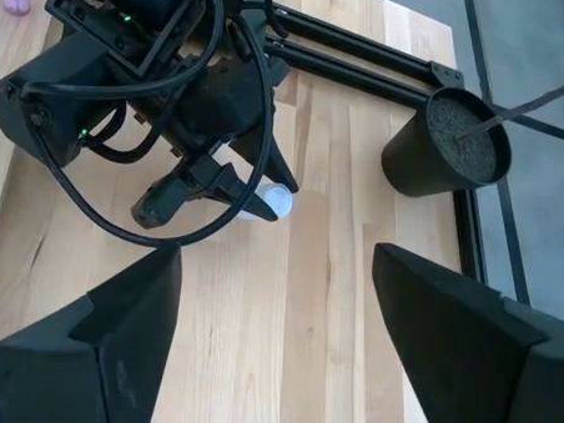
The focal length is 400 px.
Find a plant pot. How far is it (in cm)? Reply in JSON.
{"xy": [427, 171], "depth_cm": 45.4}
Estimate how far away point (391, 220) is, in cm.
50.1
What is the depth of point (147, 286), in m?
0.08
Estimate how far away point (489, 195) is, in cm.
189.2
